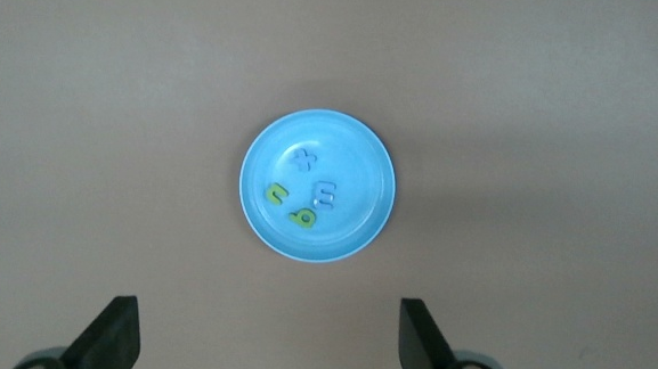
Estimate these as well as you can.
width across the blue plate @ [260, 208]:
20.1 cm
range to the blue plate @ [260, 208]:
59.1 cm
